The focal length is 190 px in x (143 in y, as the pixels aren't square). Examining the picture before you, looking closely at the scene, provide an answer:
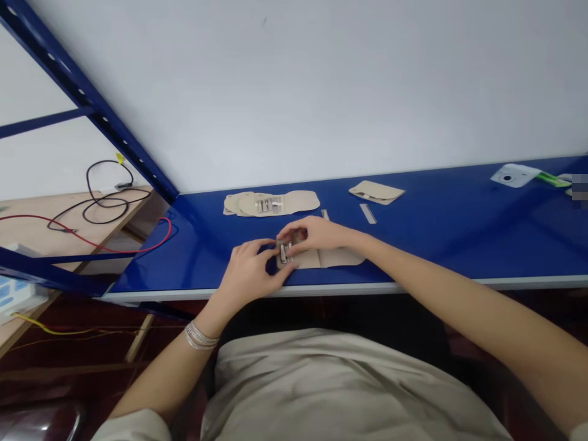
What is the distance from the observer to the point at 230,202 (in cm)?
47.7

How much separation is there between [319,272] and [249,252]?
12.6 cm

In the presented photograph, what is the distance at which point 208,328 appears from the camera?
0.250 meters

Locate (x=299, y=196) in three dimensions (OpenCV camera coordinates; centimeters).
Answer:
(1.2, -8.2, 49.5)

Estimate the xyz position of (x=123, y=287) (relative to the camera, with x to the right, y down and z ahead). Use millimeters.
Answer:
(-374, 195, 380)

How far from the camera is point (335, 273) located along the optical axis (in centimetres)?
32.9

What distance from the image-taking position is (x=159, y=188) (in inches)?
20.41

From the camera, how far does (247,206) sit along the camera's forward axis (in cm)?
45.9

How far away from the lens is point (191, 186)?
570 millimetres

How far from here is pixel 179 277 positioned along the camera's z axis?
1.688 ft

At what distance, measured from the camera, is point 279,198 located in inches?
19.54

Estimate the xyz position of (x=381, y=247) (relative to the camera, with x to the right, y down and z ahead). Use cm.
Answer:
(12.3, 5.1, 29.5)

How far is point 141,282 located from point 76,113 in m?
0.483

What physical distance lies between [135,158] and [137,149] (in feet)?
0.103

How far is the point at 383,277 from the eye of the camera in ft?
1.073
